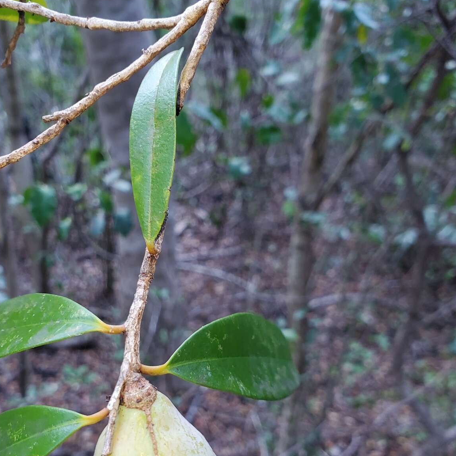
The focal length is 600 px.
depth of the spot at (207, 356): 16.8 centimeters
measured depth of the spot at (191, 361): 16.5 centimeters
3D dist the spot at (177, 445) to the elongated lanceolate leaf located at (154, 143): 8.0 centimeters
d(the spot at (175, 443), the spot at (191, 361)): 2.2 centimeters
the elongated lanceolate leaf located at (154, 143) depth estimate: 16.0 centimeters
the spot at (177, 445) depth estimate: 15.6 centimeters
